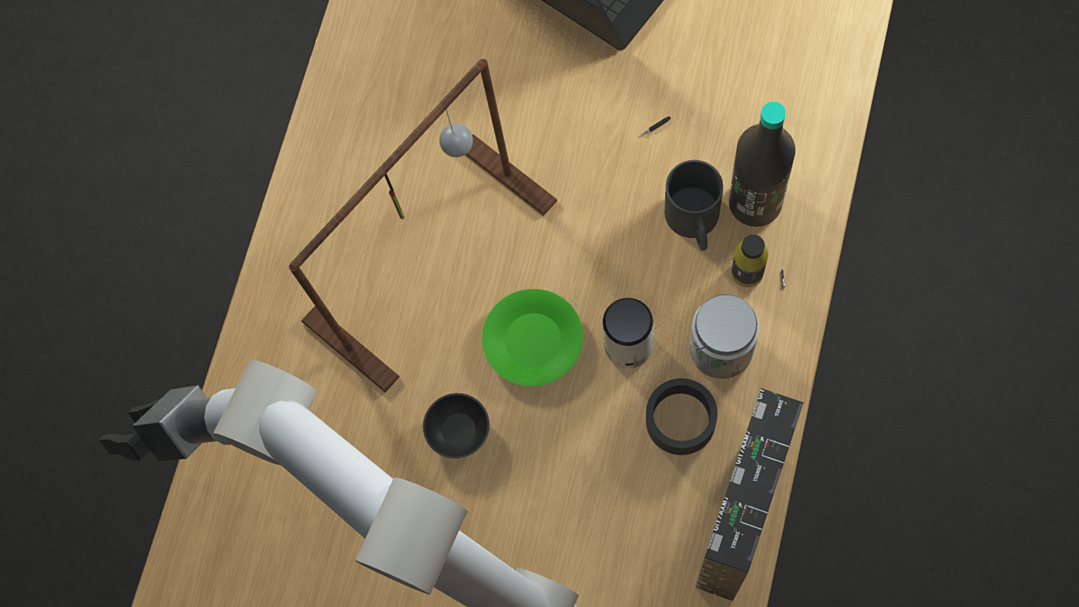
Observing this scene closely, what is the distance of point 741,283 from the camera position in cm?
206.8

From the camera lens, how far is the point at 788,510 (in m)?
2.615

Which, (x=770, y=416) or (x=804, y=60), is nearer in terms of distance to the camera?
(x=770, y=416)

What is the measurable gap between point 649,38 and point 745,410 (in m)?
0.577

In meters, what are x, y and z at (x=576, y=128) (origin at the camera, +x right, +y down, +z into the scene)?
(0.054, -0.255, 2.167)

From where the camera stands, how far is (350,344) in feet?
6.751

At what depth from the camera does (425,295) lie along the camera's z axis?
2106mm

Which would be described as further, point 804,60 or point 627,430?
point 804,60

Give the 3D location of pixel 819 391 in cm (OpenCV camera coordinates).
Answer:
(50.2, 15.8, 267.5)

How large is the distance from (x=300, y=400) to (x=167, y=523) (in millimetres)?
552

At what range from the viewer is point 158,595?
200.4cm

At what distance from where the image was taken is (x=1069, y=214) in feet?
9.001

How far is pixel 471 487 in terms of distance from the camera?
2020mm

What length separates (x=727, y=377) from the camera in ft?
6.668

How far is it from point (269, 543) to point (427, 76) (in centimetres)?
71.6

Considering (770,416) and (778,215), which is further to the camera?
(778,215)

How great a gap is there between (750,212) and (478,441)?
488mm
